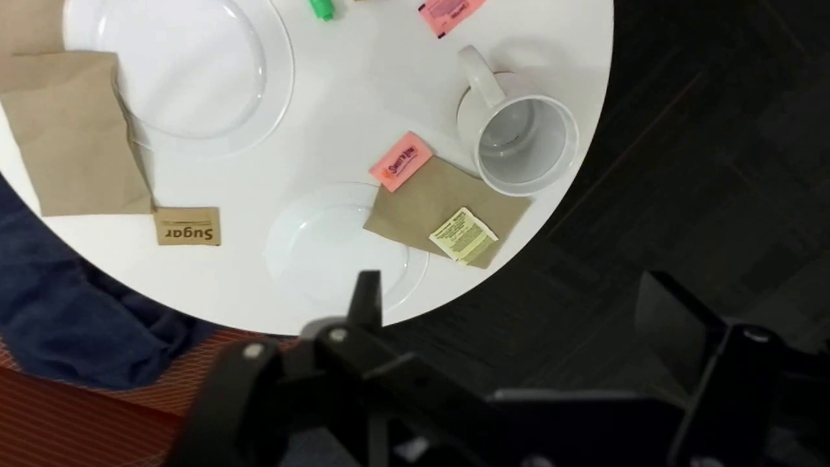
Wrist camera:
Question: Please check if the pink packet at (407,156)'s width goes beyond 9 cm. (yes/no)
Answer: No.

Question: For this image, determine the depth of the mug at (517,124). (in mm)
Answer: Roughly 480 mm.

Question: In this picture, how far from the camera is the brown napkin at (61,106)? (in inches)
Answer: 16.6 in.

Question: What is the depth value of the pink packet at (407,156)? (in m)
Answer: Somewhere near 0.497 m.

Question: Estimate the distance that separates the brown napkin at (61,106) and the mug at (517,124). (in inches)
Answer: Estimated: 16.5 in.

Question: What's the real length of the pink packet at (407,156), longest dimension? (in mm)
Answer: 61 mm or so.

